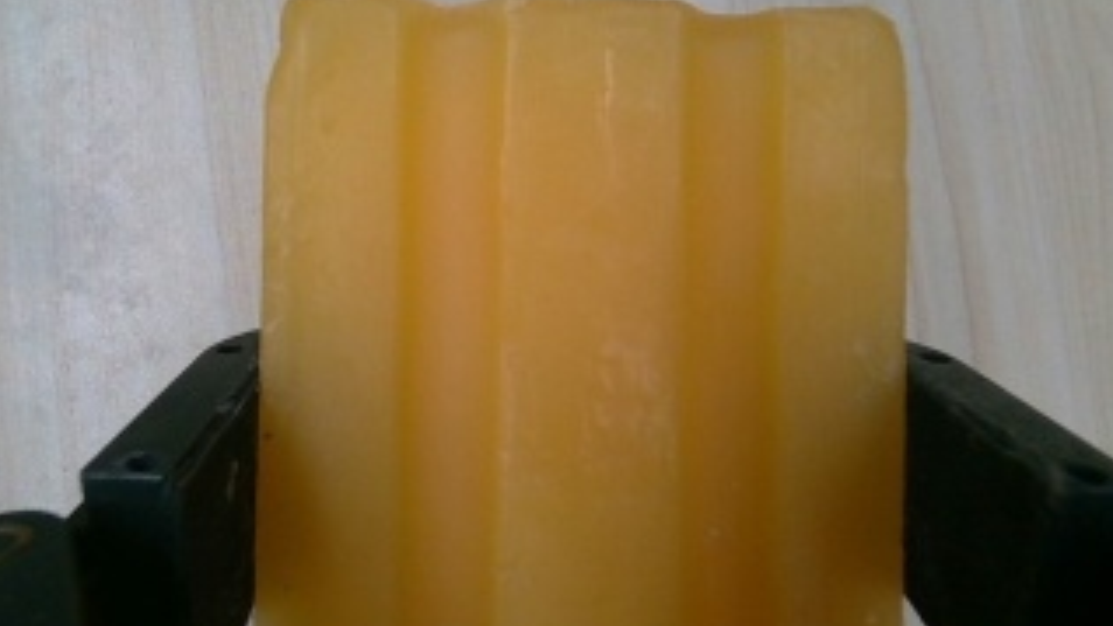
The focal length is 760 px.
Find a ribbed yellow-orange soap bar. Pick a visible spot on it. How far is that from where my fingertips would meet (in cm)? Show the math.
Where the fingertips would meet: at (552, 358), depth ≈ 11.2 cm
Ribbed yellow-orange soap bar: at (586, 351), depth ≈ 7.6 cm
Forward = object depth - fingertip depth = 7.6 - 11.2 = -3.6 cm
Right of the fingertips ≈ 0.1 cm
Down from the fingertips ≈ -0.3 cm
Total distance = √(forward² + right² + down²) = √((-3.6)² + 0.1² + (-0.3)²) = 3.6 cm
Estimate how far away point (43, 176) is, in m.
0.176
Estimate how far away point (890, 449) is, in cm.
7.8
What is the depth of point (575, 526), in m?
0.075
